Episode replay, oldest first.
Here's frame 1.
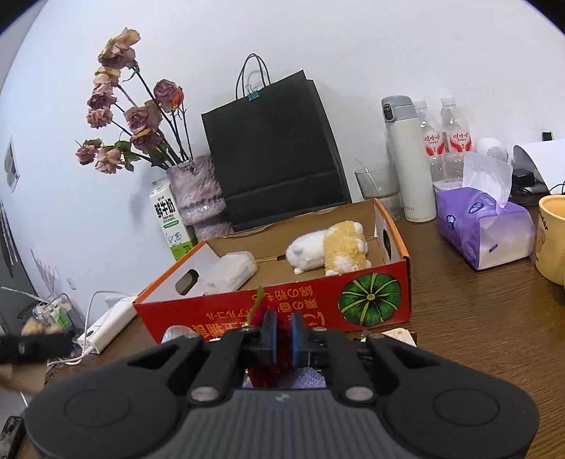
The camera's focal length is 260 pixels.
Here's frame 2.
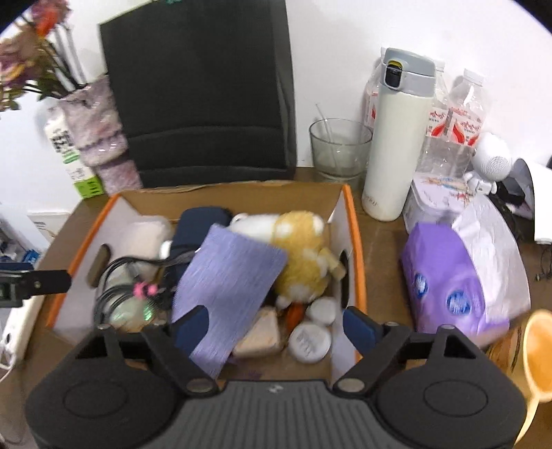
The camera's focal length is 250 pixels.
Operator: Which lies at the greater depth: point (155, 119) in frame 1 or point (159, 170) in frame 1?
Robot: point (159, 170) in frame 1
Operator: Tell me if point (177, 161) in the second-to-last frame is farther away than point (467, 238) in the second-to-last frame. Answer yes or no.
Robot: yes
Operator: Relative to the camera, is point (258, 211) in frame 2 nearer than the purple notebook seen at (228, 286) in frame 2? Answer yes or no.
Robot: no
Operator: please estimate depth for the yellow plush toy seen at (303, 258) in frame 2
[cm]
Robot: 25.0
